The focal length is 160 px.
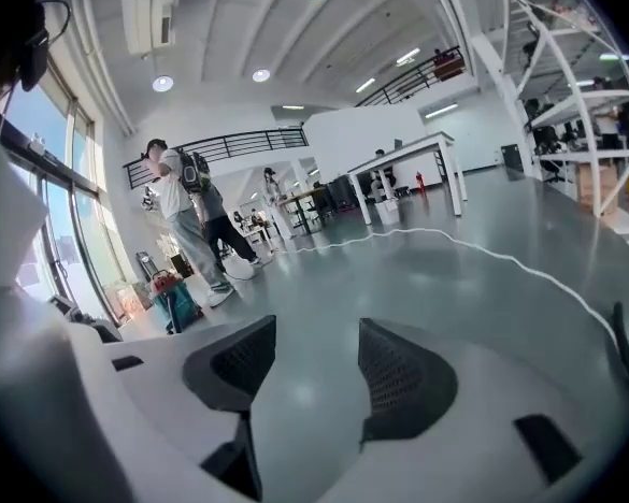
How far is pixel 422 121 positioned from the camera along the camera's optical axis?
267.9 cm

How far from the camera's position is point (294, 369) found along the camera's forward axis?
515 millimetres

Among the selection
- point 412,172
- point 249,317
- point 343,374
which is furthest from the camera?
point 412,172

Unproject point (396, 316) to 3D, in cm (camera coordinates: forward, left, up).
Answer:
(56.7, -31.2, -25.4)

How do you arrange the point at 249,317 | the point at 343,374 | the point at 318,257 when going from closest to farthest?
the point at 343,374 < the point at 249,317 < the point at 318,257

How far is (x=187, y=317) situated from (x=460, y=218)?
2.44 metres

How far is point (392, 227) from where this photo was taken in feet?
5.23

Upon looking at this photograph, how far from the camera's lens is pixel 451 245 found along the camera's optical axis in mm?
823

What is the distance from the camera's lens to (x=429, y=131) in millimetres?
4160

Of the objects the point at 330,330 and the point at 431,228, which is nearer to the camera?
the point at 330,330

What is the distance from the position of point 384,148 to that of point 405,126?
31.82 inches

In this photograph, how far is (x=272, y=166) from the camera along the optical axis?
5296 mm

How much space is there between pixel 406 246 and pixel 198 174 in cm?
184.7

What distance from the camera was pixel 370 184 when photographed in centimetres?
426.4

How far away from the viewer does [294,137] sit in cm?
557.6

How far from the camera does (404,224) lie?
5.115ft

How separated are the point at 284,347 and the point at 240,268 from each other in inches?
83.97

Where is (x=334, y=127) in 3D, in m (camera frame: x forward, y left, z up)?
(4.411, -0.639, 3.989)

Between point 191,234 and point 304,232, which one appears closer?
point 191,234

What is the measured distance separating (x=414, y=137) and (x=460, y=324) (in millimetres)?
4347

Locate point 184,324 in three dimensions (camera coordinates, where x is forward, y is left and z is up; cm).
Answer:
(108.3, 106.5, -60.4)

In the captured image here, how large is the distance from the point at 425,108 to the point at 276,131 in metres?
5.11

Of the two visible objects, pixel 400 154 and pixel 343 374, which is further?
pixel 400 154
